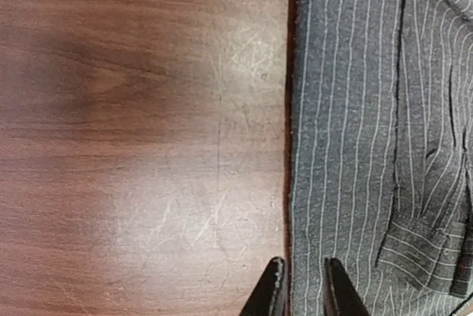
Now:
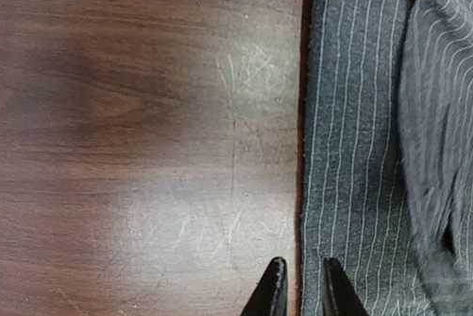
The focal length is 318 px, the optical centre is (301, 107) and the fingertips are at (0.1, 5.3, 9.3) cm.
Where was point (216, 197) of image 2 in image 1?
[202, 175]
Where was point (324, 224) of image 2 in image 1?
[313, 205]
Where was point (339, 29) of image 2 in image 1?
[326, 6]
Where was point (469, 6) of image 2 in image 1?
out of view
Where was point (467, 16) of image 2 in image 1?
out of view
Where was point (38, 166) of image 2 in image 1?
[24, 144]
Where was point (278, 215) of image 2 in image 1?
[266, 194]
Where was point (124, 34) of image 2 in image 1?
[110, 10]
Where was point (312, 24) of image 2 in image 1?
[299, 0]
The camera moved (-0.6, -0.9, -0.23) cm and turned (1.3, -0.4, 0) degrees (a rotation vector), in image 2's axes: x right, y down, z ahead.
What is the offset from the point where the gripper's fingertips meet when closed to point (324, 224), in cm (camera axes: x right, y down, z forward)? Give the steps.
Same point in image 1: (313, 205)
Lens distortion: too large to triangulate
Depth ≈ 19.2 cm
Right of the camera ≈ 1.4 cm
Down from the camera ≈ 7.5 cm
From the fingertips = (right, down, depth) - fingertips = (1.4, 7.5, 19.2) - (0.1, 5.3, 9.3) = (1.3, 2.2, 9.9) cm
If I closed now, would that point be between the fingertips? no
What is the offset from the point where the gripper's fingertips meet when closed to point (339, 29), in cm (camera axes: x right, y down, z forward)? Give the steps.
Same point in image 1: (326, 6)
Lens distortion: too large to triangulate
Depth ≈ 18.2 cm
Right of the camera = (x - centre x) * depth / focal length = (339 - 301) * 18.2 / 318 = 2.2 cm
Down from the camera = (y - centre y) * depth / focal length = (29 - 107) * 18.2 / 318 = -4.5 cm
From the fingertips = (right, down, depth) - fingertips = (2.2, -4.5, 18.2) - (0.1, 5.3, 9.3) = (2.1, -9.8, 8.9) cm
If I closed now, would that point be between the fingertips? no
